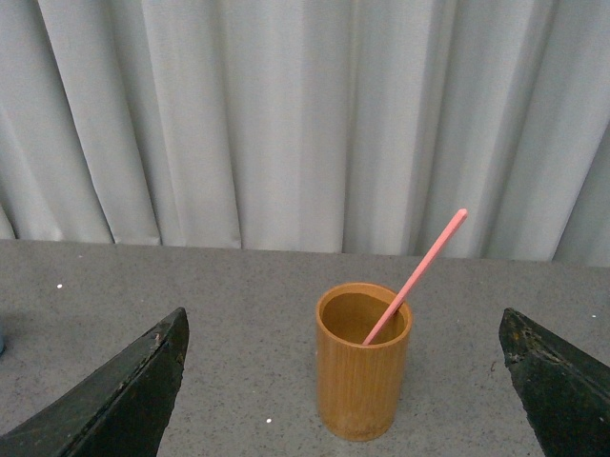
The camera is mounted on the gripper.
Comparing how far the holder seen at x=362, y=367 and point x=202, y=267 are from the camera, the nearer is the holder seen at x=362, y=367.
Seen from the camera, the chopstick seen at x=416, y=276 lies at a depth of 31.4cm.
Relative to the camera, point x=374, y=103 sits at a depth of 54.7cm.
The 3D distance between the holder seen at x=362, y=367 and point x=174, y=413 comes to 21.0cm.
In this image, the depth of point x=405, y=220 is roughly 61.2cm.
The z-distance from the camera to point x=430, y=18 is 46.4cm.
